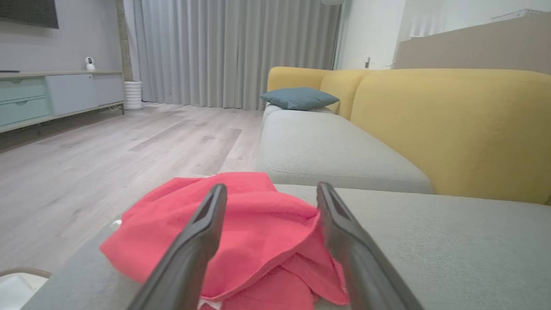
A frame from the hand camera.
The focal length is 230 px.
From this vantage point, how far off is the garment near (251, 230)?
24.6 cm
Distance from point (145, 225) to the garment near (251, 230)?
11.0 cm
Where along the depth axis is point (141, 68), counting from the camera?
366.7 cm
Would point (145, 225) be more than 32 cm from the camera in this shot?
no
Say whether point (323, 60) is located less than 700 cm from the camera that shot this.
yes
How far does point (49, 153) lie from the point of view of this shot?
151.7 cm
